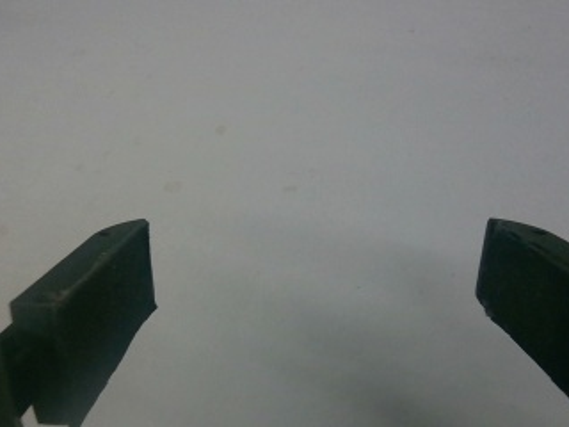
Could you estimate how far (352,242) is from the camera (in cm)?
16.0

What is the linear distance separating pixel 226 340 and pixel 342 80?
153 millimetres

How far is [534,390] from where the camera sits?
0.120 metres

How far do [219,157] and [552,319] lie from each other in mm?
157

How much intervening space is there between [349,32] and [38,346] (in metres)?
0.244

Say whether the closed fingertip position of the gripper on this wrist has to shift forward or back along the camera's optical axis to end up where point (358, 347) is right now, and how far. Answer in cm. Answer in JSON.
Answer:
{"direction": "forward", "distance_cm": 2.3}

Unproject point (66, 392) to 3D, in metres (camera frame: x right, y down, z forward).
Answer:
(-0.036, 0.029, 0.062)

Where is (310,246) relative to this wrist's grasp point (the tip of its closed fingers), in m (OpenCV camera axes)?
(0.004, 0.007, 0.049)

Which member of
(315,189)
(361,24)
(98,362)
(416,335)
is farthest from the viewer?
(361,24)

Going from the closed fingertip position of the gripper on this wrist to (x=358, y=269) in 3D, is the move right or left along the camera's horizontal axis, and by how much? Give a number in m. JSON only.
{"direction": "right", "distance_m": 0.022}

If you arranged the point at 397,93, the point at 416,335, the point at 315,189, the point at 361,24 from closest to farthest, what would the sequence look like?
the point at 416,335 < the point at 315,189 < the point at 397,93 < the point at 361,24

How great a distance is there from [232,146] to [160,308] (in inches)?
3.50

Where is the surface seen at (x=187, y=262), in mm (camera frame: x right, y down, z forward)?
(-41, 21, 165)

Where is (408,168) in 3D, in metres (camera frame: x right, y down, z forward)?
(0.057, -0.021, 0.178)

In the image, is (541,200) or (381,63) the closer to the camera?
(541,200)

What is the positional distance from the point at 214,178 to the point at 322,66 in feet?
0.323

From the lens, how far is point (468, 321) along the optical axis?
13.5 centimetres

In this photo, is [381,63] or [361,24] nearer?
[381,63]

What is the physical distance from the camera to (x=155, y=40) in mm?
282

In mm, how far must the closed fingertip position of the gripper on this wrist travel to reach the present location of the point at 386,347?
53

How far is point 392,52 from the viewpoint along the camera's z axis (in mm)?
227

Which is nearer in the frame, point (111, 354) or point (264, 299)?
point (111, 354)

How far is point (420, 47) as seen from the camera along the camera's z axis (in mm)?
226

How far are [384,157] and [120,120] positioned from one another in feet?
0.508

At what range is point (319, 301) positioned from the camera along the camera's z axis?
147 mm

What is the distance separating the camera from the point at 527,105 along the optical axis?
0.190 meters

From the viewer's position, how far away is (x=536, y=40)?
0.216 metres
